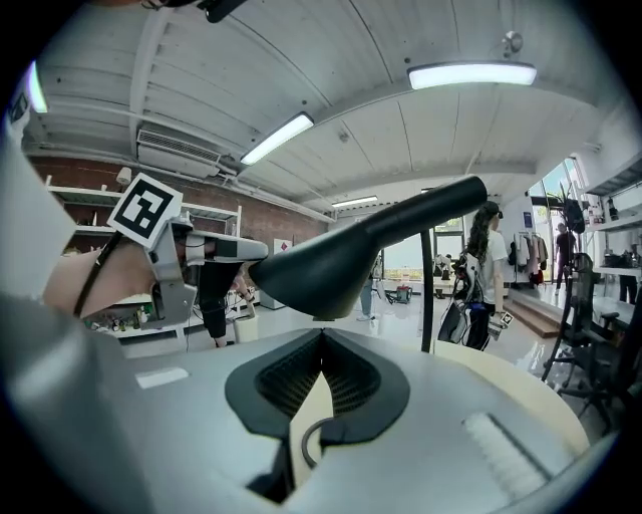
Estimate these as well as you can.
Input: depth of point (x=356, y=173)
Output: Approximately 241.3 cm.
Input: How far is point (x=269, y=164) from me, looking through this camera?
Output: 210.8 cm from the camera.
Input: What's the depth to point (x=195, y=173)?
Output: Around 165.1 cm.
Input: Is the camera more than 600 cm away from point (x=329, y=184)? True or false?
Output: False
